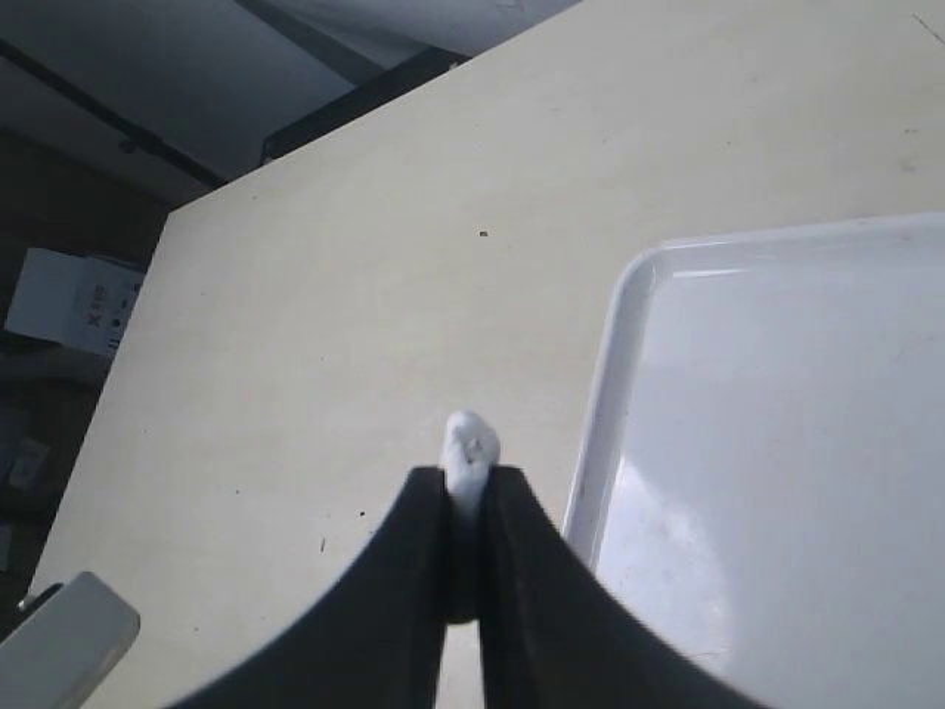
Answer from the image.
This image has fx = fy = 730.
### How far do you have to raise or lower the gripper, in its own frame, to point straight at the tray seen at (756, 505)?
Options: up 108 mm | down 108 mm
down 108 mm

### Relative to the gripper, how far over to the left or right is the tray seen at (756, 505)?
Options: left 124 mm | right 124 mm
right 124 mm

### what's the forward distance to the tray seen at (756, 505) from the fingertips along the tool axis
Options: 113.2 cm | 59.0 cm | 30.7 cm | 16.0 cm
16.0 cm

